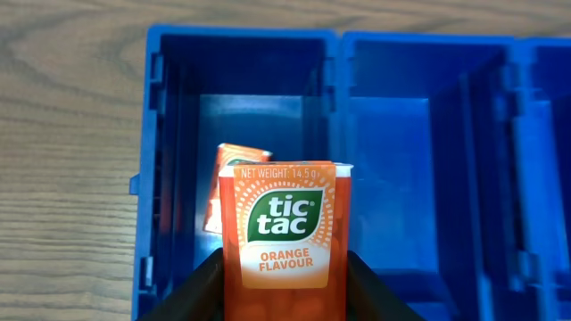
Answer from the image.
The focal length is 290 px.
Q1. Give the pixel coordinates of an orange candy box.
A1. (x=285, y=226)

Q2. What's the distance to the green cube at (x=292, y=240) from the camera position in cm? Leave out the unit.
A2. Not visible

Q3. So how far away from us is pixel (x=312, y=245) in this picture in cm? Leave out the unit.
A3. 8.1

